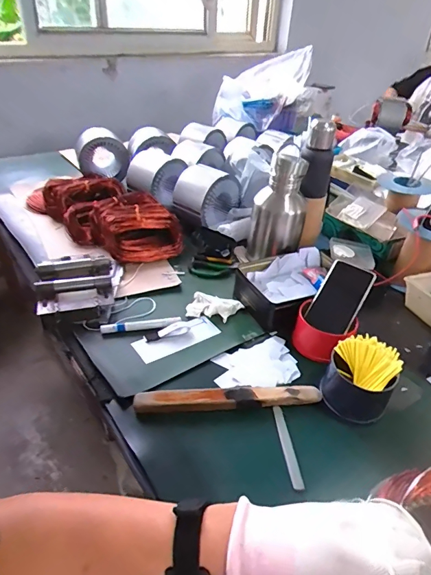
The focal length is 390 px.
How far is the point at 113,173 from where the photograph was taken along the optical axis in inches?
53.24

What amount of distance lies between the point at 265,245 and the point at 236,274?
0.12 metres

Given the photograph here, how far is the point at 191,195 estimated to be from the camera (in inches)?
40.91

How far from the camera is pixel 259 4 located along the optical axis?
2179mm

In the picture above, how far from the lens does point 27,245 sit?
44.26 inches

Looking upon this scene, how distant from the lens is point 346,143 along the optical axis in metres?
1.53

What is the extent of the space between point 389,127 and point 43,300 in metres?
1.69

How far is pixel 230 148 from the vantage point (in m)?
1.25

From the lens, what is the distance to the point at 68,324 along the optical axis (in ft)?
2.37

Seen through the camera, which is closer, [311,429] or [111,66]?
[311,429]

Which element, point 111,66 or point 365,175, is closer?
point 365,175

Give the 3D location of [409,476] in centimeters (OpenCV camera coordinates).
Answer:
(16.6, 16.2, 33.7)

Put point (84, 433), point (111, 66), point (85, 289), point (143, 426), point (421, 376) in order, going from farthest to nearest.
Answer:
point (111, 66)
point (84, 433)
point (85, 289)
point (421, 376)
point (143, 426)

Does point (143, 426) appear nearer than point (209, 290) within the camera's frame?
Yes

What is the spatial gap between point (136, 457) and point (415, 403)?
43.7 cm

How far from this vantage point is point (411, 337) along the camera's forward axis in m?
0.78

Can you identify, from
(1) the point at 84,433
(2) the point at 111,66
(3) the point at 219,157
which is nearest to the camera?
(3) the point at 219,157

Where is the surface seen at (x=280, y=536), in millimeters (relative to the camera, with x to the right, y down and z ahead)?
(49, 189, 299)

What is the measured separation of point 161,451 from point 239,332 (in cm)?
25.5

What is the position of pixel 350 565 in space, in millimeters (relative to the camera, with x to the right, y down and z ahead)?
(87, 179, 253)

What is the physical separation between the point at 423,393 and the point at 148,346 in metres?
0.47

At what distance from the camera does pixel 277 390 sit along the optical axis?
1.991ft

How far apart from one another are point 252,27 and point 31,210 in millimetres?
1771
